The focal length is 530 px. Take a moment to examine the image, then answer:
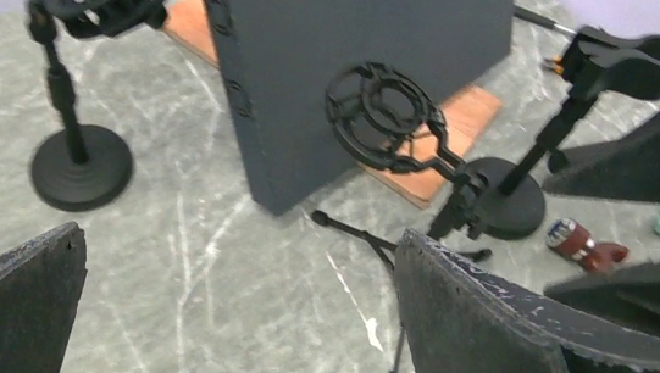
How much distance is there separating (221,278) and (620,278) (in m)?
0.348

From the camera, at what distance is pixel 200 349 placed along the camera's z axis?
1.572 feet

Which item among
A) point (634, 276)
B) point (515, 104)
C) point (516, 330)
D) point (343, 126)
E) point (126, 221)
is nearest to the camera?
point (516, 330)

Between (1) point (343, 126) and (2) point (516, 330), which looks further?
(1) point (343, 126)

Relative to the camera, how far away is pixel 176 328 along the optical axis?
484 mm

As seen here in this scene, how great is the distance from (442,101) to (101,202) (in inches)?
16.94

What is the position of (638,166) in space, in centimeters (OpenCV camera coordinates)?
(19.1, -1.3, 35.5)

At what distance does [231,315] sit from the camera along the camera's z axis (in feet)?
1.651

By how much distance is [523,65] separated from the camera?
32.00 inches

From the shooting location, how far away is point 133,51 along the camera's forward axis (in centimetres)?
66.7

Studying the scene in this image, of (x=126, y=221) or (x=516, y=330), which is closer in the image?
(x=516, y=330)

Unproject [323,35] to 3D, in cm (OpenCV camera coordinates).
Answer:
(-0.7, -14.1, 49.3)

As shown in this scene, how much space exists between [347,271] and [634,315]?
0.971ft

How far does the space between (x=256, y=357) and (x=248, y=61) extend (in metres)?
0.270

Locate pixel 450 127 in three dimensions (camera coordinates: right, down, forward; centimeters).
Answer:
(15.0, -7.5, 69.0)

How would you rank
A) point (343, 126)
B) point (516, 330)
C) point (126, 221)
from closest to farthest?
point (516, 330)
point (343, 126)
point (126, 221)

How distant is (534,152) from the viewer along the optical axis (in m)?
0.575

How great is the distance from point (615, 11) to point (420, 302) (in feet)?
3.065

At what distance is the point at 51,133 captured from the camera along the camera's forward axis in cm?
57.1

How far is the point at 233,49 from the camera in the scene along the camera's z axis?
1.438ft

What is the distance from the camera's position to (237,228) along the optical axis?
0.557 meters

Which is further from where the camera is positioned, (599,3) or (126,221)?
(599,3)

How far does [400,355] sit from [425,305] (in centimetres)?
42.1
